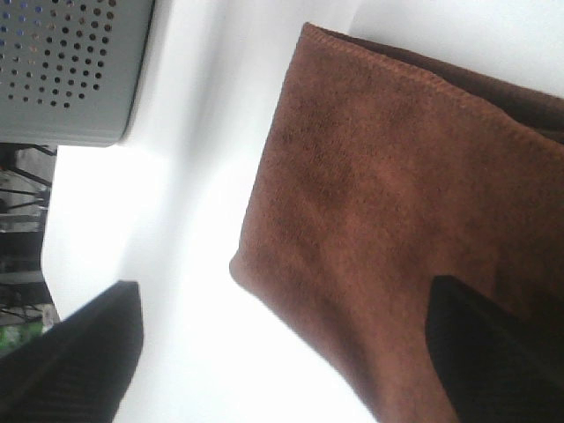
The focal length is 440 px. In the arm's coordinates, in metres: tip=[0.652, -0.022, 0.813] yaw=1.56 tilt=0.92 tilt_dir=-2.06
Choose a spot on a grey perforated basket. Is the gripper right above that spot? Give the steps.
Grey perforated basket: pixel (70, 71)
Spot straight below the gripper: (418, 281)
Gap right in the image ≈ -0.261 m
Gap up in the image ≈ 0.124 m
Image right, in the arm's axes = (cos(yaw), sin(yaw)) = (cos(1.56), sin(1.56)) = (0.011, 1.000)
Image up, in the arm's axes = (-sin(yaw), cos(yaw)) = (-1.000, 0.011)
Move = gap right × image right + gap up × image up = -0.261 × (0.011, 1.000) + 0.124 × (-1.000, 0.011) = (-0.127, -0.260) m
New position = tip + move = (0.652, -0.022) + (-0.127, -0.260) = (0.525, -0.282) m
Length of the move = √((-0.127)² + (-0.260)²) = 0.289 m
Lined up (within 0.02 m)? 0.289 ≥ 0.02, so no
